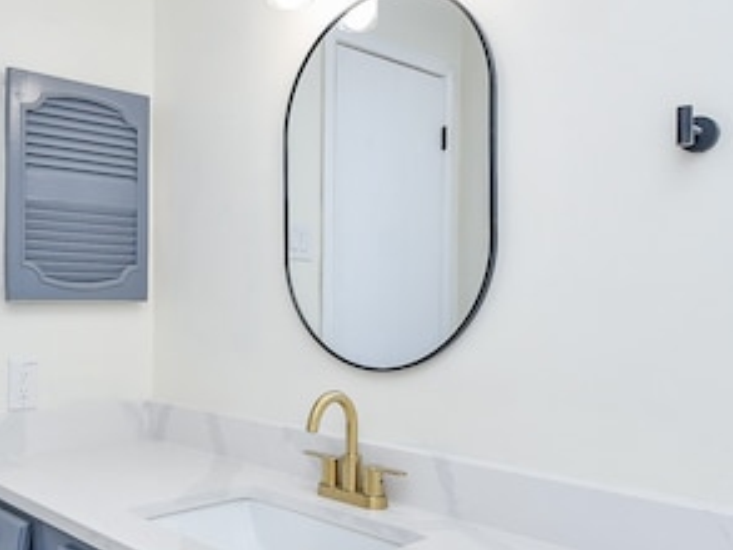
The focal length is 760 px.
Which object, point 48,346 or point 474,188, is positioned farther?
point 48,346

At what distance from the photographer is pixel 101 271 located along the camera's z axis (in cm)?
192

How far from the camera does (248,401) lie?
5.91 ft

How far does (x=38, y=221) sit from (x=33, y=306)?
0.71 feet

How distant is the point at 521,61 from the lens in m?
1.38

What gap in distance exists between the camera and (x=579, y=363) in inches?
50.6

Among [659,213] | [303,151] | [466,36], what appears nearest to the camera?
[659,213]

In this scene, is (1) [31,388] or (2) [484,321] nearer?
(2) [484,321]

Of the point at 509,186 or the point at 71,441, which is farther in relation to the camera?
the point at 71,441

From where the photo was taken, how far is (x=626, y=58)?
126 centimetres

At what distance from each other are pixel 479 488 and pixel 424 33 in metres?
0.86

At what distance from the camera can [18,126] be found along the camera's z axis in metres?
1.74

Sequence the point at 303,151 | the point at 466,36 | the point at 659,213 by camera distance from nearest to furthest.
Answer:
the point at 659,213, the point at 466,36, the point at 303,151

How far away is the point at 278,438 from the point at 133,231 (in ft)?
2.36

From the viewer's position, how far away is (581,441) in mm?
1279

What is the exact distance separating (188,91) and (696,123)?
127 cm

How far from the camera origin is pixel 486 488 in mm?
1351

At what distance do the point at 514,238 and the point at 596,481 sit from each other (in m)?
0.42

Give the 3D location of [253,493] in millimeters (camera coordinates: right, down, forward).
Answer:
(-237, 457, 1534)

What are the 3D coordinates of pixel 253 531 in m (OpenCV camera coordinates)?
(-0.24, 0.53, 1.53)

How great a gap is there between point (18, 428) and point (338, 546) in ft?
2.87

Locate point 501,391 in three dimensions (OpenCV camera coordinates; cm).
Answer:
(23, 21, 137)

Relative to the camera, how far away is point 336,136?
166cm
